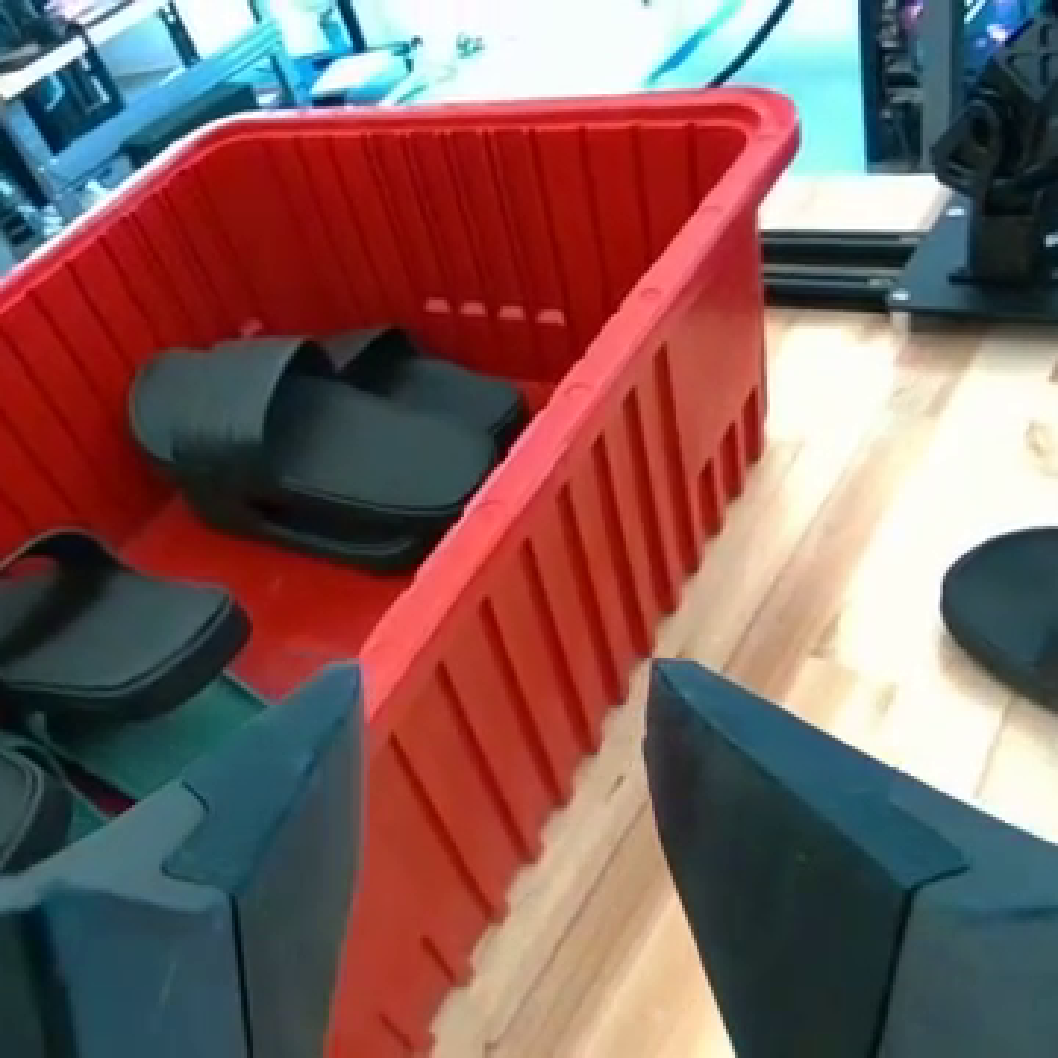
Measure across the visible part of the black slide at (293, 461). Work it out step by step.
True size ~ 11.9 cm
Edges: (255, 535), (338, 379)
Size in pixels = sqrt((338 - 255)**2 + (535 - 379)**2) = 177 px
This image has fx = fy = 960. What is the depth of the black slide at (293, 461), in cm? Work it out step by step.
Distance = focal length * true size / size in pixels = 960 * 11.9 / 177 = 64.5 cm
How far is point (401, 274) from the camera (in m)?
0.688
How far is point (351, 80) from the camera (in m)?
4.183
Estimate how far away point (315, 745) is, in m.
0.081
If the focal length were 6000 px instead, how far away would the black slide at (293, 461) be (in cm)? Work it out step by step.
Distance = focal length * true size / size in pixels = 6000 * 11.9 / 177 = 403.4 cm
